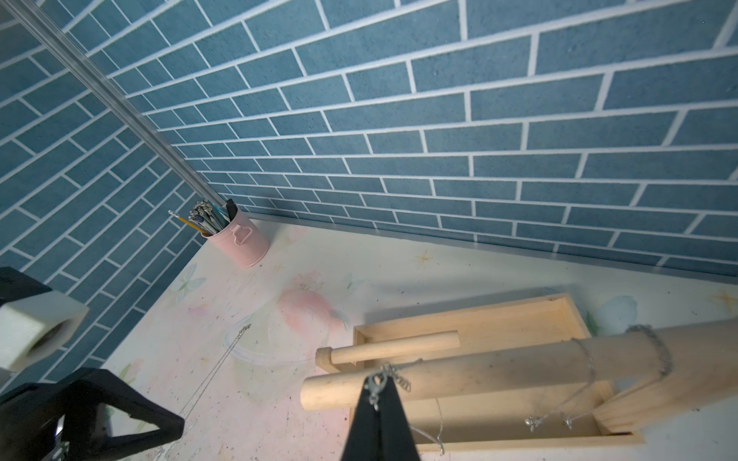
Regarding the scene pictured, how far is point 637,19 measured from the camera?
21.0 cm

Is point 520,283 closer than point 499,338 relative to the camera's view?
No

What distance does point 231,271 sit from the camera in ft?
2.121

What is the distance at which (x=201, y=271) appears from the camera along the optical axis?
0.684 metres

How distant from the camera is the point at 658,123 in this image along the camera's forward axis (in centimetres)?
25.5

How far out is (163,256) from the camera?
72.6 centimetres

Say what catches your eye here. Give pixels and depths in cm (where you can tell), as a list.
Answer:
- stand (499, 371): 13.5 cm
- necklace (403, 384)

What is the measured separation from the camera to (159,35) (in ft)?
1.376

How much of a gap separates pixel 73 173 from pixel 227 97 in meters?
0.418

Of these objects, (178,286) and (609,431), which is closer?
(609,431)

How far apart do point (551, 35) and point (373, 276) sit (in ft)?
1.298

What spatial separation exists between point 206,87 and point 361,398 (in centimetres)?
57.5

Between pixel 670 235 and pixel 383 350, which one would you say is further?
pixel 670 235

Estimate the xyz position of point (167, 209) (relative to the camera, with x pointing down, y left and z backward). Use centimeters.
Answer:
(-7.6, 57.3, -72.2)

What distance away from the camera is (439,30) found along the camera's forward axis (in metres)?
0.269

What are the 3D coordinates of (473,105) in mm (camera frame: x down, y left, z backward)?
(-150, -122, -312)

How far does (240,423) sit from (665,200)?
25.78 inches

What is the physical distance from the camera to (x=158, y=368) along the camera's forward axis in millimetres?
537
